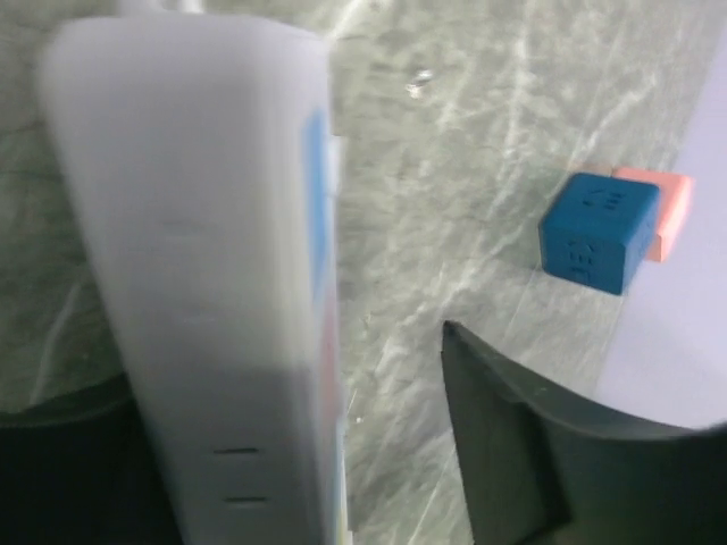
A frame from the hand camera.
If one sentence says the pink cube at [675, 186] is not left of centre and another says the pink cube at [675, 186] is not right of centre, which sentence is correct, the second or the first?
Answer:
the first
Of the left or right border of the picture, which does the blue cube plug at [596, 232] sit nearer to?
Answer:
right
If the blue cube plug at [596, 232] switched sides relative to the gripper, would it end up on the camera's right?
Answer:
no
